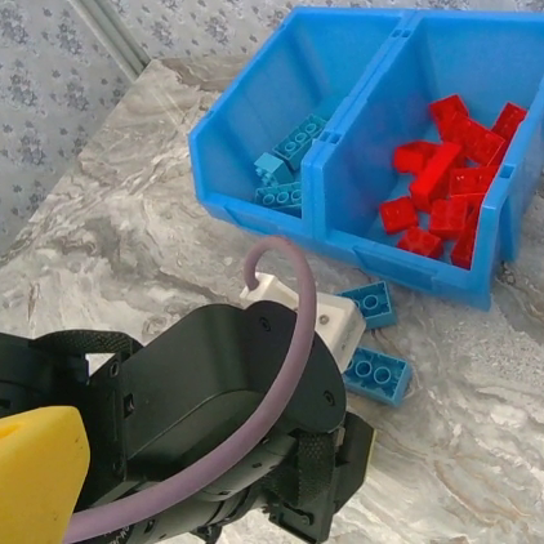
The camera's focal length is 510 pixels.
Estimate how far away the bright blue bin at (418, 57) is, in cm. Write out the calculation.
Actual span ≈ 24.5 cm
Edge pixels: (338, 258), (421, 11)
Span in the image = √((421 - 338)² + (258 - 11)²) = 261 px
Distance = focal length · actual span / span in the image = 510 · 24.5 / 261 = 47.9 cm
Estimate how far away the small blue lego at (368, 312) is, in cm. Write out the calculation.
Actual span ≈ 3.7 cm
Edge pixels: (361, 286), (373, 328)
Span in the image = √((373 - 361)² + (328 - 286)²) = 44 px
Distance = focal length · actual span / span in the image = 510 · 3.7 / 44 = 42.9 cm
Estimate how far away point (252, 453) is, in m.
0.175
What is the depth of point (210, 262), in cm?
53.8
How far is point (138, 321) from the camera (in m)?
0.525
